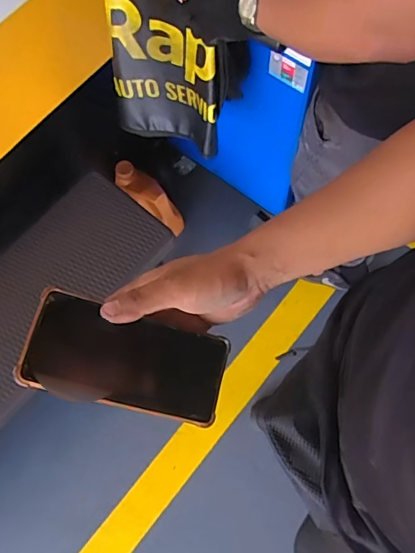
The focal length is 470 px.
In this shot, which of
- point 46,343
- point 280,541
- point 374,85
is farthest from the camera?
point 280,541

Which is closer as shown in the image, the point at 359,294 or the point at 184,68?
the point at 359,294

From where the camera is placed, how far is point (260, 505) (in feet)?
4.32

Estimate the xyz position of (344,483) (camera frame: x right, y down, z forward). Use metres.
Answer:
(0.139, 0.208, 0.491)

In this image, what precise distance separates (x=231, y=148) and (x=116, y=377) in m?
0.62

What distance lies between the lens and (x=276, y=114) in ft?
3.22

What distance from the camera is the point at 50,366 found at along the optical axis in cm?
83.3

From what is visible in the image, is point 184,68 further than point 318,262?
Yes

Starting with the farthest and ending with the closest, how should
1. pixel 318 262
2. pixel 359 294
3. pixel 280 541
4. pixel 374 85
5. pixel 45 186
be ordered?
pixel 45 186, pixel 280 541, pixel 374 85, pixel 359 294, pixel 318 262

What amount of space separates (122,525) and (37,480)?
0.874 feet

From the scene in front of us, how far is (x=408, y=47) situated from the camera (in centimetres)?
43.5

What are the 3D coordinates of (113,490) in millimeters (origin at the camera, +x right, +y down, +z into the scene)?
(-258, 584, 1334)

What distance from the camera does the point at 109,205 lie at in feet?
3.78

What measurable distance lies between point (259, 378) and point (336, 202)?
3.484ft

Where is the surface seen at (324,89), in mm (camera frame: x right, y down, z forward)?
(191, -307, 748)

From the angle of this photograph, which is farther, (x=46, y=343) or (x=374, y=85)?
(x=46, y=343)

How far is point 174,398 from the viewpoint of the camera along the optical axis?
0.88 meters

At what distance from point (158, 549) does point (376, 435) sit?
1.15 m

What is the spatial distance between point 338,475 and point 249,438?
2.995 feet

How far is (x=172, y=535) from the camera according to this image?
1319mm

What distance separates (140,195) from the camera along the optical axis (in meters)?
1.31

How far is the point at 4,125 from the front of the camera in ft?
3.33

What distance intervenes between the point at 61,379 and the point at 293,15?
0.68 meters
